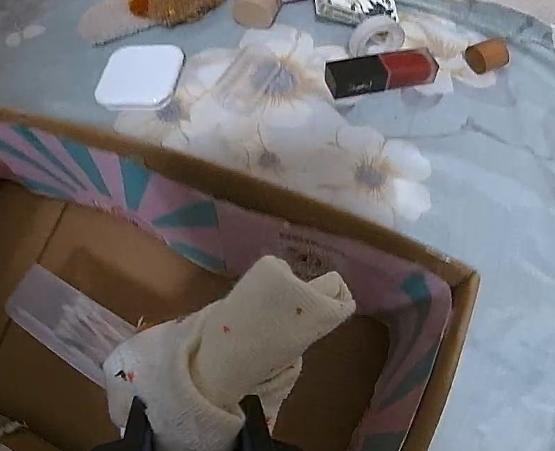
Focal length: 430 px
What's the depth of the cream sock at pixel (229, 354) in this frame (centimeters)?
10.2
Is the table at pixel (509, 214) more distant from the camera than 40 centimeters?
No.
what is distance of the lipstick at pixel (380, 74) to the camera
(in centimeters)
27.0
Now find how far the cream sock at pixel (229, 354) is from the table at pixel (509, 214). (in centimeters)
22.2
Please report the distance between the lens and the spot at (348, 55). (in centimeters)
29.8
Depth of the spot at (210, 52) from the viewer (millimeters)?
304
